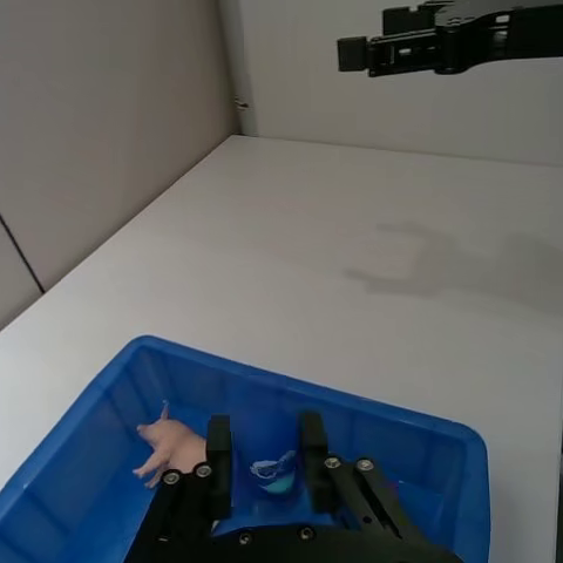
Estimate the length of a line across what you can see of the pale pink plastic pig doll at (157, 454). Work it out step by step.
Actual size ≈ 4.6 cm
Edges: (134, 473), (189, 429)
Size in the image = √((189 − 134)² + (473 − 429)²) = 70 px
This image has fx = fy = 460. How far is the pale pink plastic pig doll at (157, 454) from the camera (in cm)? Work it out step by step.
Depth = focal length × actual size ÷ size in the image = 460 × 4.6 ÷ 70 = 30.2 cm
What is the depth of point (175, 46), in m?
0.630
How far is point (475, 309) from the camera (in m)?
0.421
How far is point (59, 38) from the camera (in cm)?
47.9
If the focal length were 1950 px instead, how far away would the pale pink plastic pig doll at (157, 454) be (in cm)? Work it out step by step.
Depth = focal length × actual size ÷ size in the image = 1950 × 4.6 ÷ 70 = 128.1 cm
